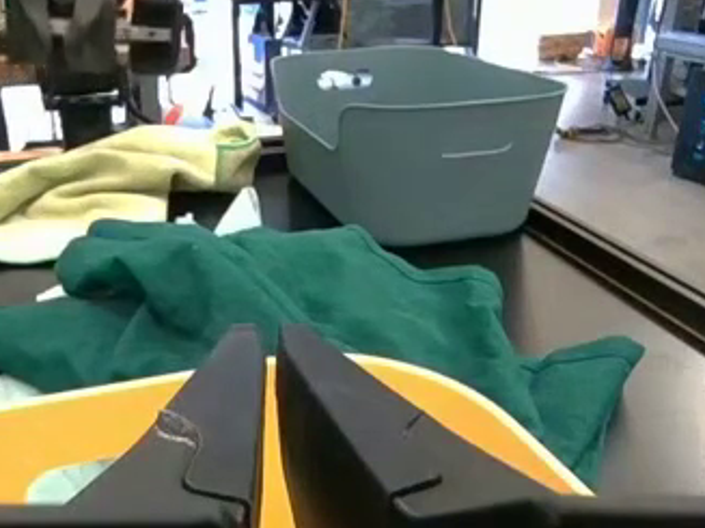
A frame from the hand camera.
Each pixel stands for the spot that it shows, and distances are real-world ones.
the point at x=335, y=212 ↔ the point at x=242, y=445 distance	561 millimeters
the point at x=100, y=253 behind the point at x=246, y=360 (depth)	292 millimeters
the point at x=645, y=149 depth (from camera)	4002 millimeters
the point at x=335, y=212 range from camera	626 millimeters
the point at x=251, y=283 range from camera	332 millimeters
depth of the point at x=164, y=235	368 millimeters
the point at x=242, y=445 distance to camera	68 millimeters
